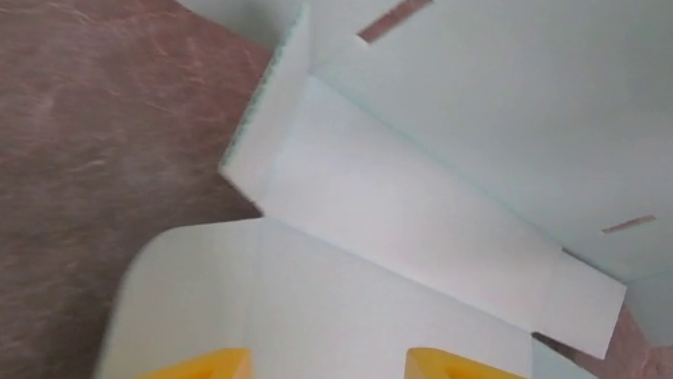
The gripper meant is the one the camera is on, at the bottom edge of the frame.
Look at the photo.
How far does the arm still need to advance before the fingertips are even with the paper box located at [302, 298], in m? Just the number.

0.06

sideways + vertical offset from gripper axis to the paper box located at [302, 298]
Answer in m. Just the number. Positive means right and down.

(-0.01, 0.03)

